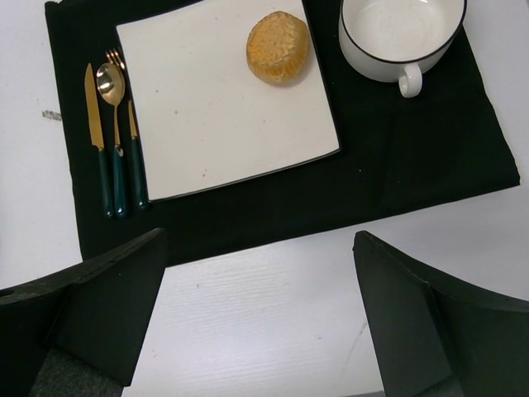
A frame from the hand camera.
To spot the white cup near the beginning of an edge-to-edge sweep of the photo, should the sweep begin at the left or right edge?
right
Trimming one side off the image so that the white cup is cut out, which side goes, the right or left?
right
